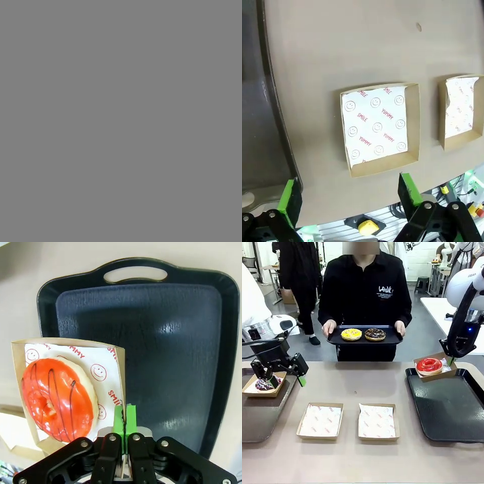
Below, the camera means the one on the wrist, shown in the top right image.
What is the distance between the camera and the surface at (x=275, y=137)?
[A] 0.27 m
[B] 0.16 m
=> [A] 0.27 m
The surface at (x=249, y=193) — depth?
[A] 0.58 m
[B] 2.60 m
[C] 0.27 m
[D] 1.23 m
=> [C] 0.27 m
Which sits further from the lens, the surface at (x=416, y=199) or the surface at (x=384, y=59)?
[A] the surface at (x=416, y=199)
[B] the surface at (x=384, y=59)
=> [B] the surface at (x=384, y=59)
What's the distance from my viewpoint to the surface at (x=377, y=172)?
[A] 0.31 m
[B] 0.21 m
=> [A] 0.31 m
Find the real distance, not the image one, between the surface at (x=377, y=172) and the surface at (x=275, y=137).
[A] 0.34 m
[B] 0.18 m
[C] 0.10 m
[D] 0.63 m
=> [B] 0.18 m
